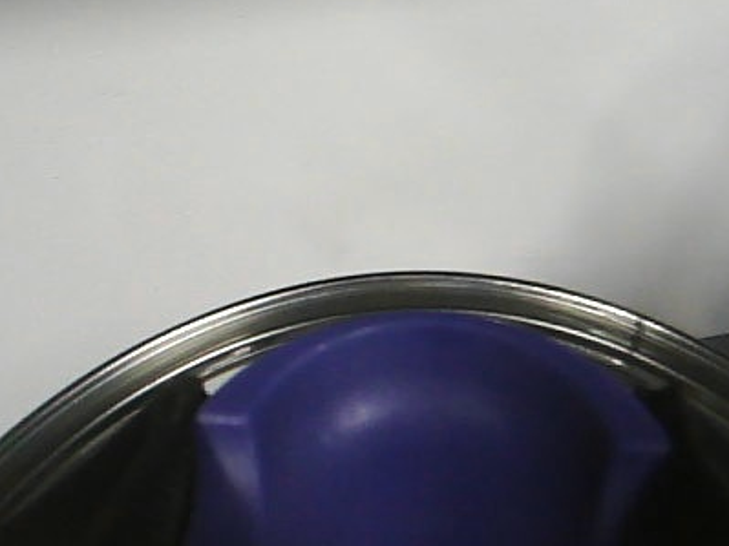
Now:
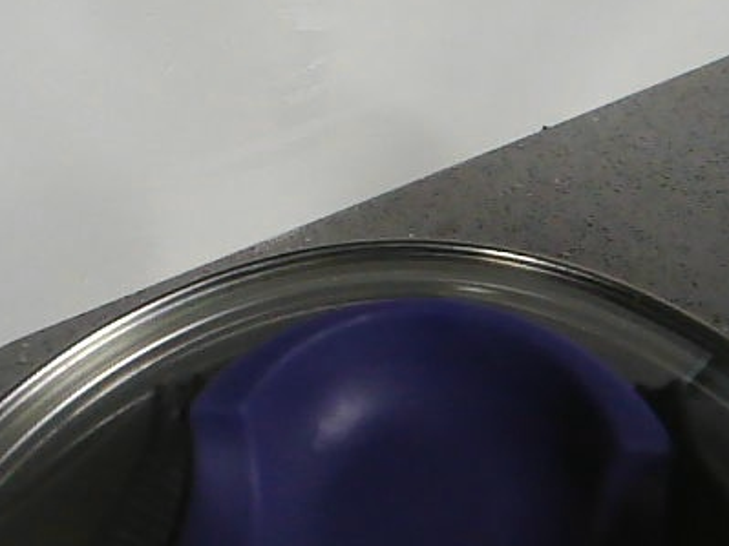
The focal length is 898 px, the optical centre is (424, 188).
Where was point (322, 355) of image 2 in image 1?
moved
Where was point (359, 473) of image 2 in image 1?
moved
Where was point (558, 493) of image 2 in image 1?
moved
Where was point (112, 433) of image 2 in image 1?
on the gripper
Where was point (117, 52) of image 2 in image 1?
out of view
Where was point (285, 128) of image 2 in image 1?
out of view
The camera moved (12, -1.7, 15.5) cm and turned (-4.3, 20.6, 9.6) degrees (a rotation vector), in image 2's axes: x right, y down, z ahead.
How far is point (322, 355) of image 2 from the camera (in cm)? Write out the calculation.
Same point in image 1: it moved, so can't triangulate
Depth by eye ≈ 10.5 cm
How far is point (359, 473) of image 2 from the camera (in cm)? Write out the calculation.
Same point in image 1: it moved, so can't triangulate
Depth by eye ≈ 10.2 cm
